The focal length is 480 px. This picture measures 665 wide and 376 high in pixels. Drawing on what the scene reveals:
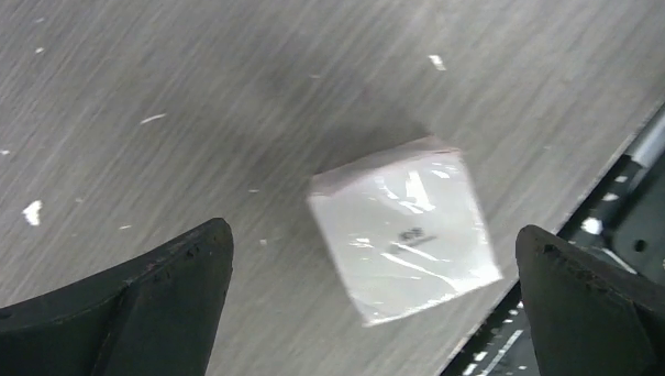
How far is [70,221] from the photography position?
213 mm

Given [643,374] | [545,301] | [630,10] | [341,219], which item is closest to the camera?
[643,374]

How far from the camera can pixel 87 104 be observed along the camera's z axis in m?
0.205

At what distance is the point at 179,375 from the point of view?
11.5 cm

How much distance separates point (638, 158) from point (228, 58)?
193 millimetres

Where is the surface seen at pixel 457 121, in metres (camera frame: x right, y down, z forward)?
(0.057, -0.030, 0.209)

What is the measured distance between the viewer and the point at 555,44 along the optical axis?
203 mm

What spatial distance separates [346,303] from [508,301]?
7.8 centimetres

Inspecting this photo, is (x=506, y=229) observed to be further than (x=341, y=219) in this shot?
Yes

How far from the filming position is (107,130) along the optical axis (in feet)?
0.679

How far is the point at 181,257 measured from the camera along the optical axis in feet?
0.379

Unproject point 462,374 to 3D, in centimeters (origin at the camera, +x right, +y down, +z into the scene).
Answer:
(6.4, 9.2, 23.0)

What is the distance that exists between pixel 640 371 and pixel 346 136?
152mm

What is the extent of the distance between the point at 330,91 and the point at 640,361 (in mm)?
158

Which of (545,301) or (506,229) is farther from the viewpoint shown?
(506,229)

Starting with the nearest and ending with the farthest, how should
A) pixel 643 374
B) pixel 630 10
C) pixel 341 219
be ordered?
pixel 643 374, pixel 341 219, pixel 630 10

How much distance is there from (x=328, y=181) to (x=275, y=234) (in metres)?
0.048

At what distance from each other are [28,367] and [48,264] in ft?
0.554

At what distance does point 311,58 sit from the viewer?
0.204m

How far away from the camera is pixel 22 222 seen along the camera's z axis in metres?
0.213

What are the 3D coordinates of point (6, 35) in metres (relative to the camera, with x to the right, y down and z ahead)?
(-0.129, -0.061, 0.200)

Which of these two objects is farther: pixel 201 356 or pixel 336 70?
pixel 336 70

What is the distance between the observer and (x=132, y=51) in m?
0.202
